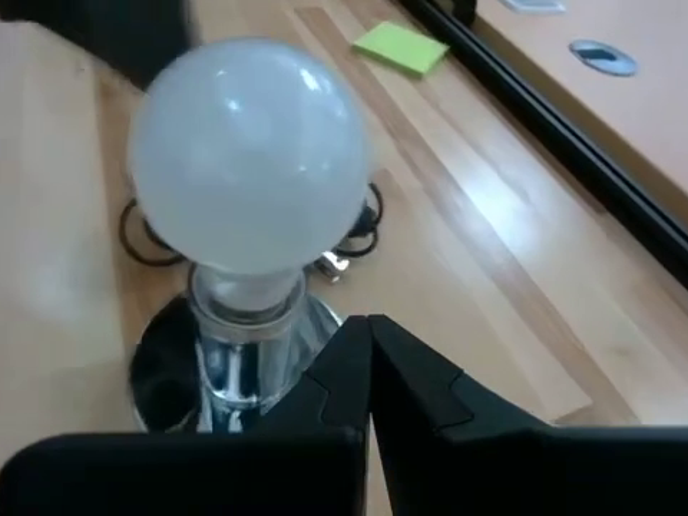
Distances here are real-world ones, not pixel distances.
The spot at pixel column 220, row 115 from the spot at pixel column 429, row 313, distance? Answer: 0.184 metres
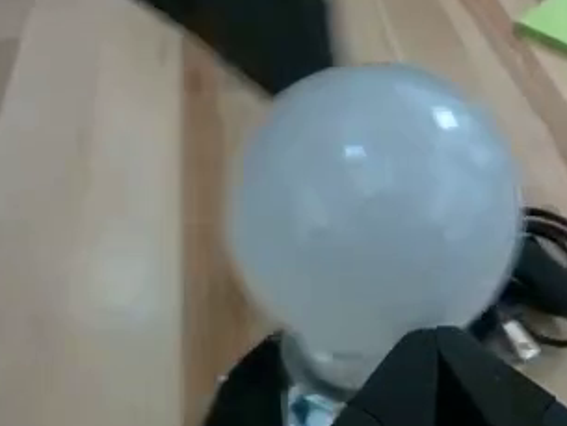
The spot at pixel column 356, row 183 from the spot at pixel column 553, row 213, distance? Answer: 0.212 metres
